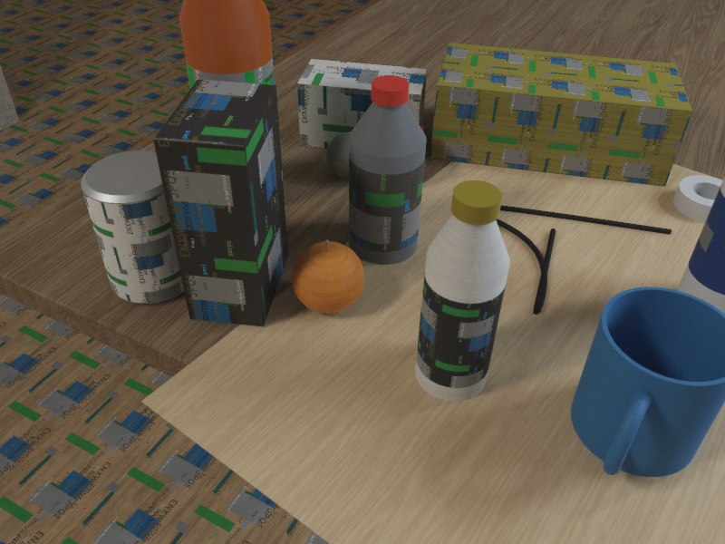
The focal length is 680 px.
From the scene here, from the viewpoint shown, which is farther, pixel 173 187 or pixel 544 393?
pixel 544 393

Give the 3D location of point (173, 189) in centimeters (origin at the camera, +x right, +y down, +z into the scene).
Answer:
(-13.3, -5.8, 48.0)

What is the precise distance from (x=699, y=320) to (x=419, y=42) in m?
0.699

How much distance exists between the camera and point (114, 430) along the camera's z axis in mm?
1375

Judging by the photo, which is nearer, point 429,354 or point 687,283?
point 429,354

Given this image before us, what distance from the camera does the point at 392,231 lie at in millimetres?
599

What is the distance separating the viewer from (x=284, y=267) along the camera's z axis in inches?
24.25

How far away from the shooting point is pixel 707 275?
540 millimetres

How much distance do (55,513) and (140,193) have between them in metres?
0.961

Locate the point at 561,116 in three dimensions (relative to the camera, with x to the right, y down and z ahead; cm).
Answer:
(20.6, -16.1, 70.4)

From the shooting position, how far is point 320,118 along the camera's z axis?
75.7 centimetres

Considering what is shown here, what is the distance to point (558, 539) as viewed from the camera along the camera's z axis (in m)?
0.421

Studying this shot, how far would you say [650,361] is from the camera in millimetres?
501

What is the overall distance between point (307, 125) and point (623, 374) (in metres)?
0.471

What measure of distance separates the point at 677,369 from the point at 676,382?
3.99 inches

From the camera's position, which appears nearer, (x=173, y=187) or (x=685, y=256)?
(x=173, y=187)

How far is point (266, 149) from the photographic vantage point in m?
0.511
